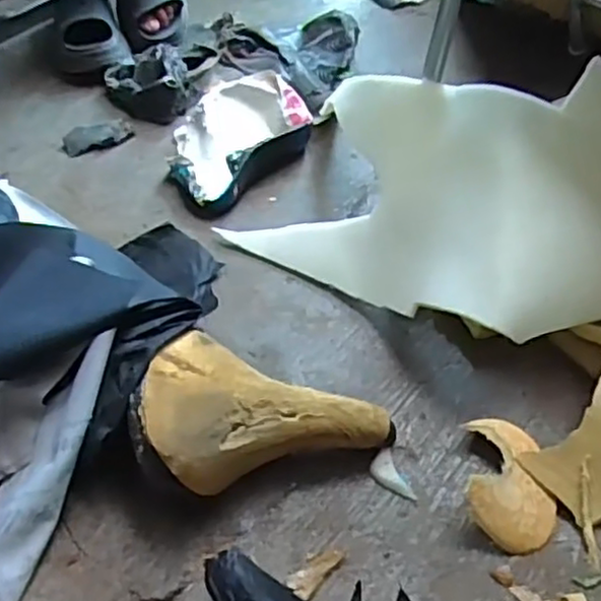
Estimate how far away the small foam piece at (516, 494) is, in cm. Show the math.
Endpoints: (483, 418), (524, 553)
Physical size ≈ 12.5 cm
Size in pixels = √((524 − 483)² + (553 − 418)²) = 141 px
Focal length ≈ 710 px
Depth = focal length × physical size / size in pixels = 710 × 12.5 / 141 = 62.9 cm
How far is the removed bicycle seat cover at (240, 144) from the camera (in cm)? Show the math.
Endpoints: (175, 184), (295, 90)
Physical size ≈ 20.8 cm
Size in pixels = √((295 − 175)² + (184 − 90)²) = 152 px
Depth = focal length × physical size / size in pixels = 710 × 20.8 / 152 = 97.2 cm
